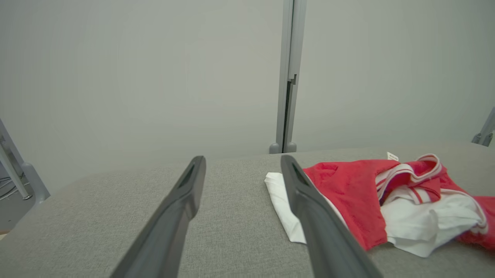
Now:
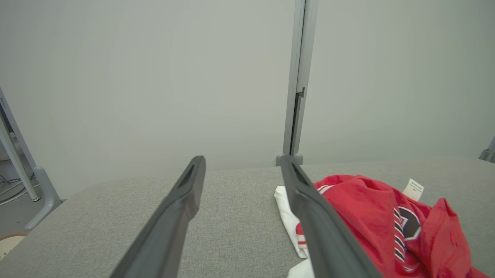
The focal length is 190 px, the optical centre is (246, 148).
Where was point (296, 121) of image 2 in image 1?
[288, 109]
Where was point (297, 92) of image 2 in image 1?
[288, 80]
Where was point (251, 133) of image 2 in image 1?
[243, 123]
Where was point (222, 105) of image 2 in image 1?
[213, 94]
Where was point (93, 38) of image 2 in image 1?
[75, 26]
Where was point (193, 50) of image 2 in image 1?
[179, 36]
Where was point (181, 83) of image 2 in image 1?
[168, 72]
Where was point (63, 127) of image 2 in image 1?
[49, 121]
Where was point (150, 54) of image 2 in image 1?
[135, 42]
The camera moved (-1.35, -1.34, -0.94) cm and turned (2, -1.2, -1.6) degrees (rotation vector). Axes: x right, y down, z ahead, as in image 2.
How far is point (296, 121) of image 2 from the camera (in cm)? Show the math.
Match in image 1: (288, 109)
Lens distortion: small
With the camera's turn undone = (288, 109) rotated by (-2, 1.2, 1.6) degrees = (293, 117)
Disparity in y = 117 - 121 = -4 px, too small to triangulate
Estimated depth ≈ 74.6 cm
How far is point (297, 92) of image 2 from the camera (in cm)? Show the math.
Match in image 1: (288, 80)
Lens distortion: small
With the camera's turn undone = (288, 80) rotated by (-2, 1.2, 1.6) degrees = (293, 88)
Disparity in x = 293 - 297 = -4 px, too small to triangulate
Estimated depth ≈ 70.2 cm
